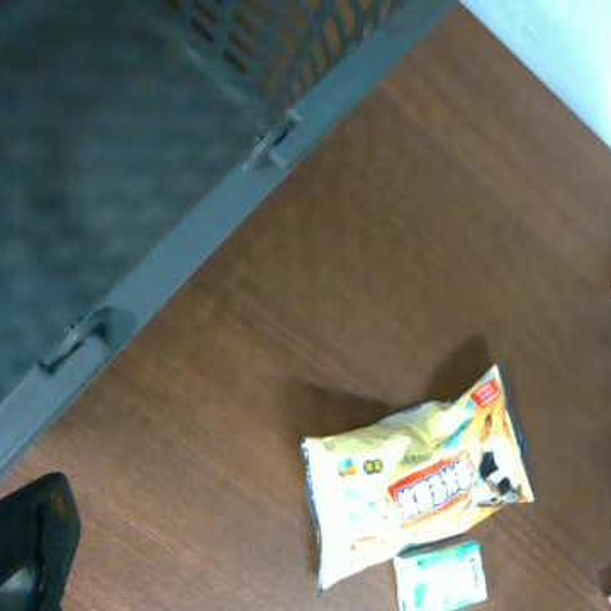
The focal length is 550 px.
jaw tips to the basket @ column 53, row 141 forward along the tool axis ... 369 mm
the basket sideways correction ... left 233 mm
